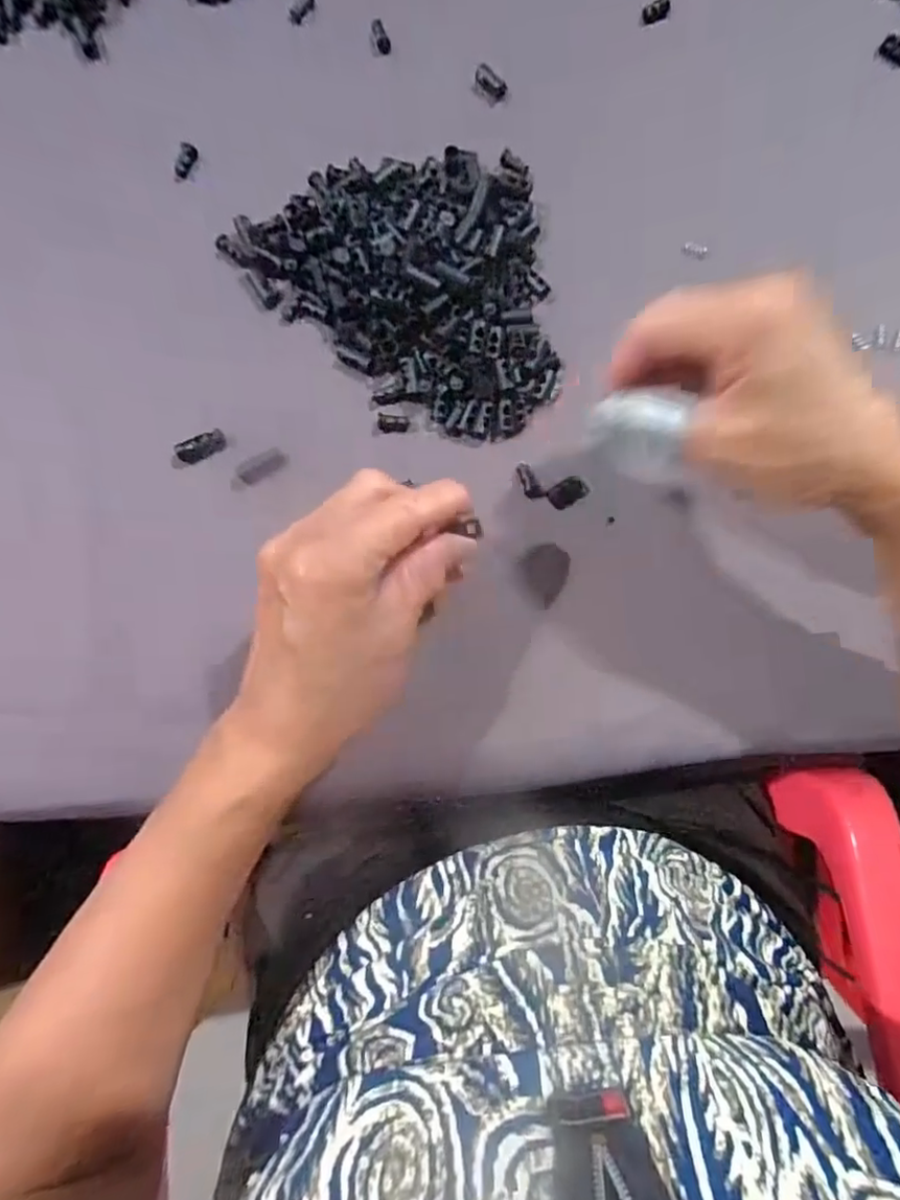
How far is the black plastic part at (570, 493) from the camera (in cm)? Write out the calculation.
Edges: (550, 504), (583, 481)
Actual size ≈ 2.1 cm
Size in pixels = √((583 − 550)² + (504 − 481)²) = 40 px
Focal length ≈ 610 px
Distance from the camera = focal length × actual size ÷ size in pixels = 610 × 2.1 ÷ 40 = 32.0 cm
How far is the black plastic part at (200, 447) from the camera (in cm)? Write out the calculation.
Edges: (174, 460), (226, 436)
Actual size ≈ 2.9 cm
Size in pixels = √((226 − 174)² + (460 − 436)²) = 57 px
Distance from the camera = focal length × actual size ÷ size in pixels = 610 × 2.9 ÷ 57 = 31.0 cm
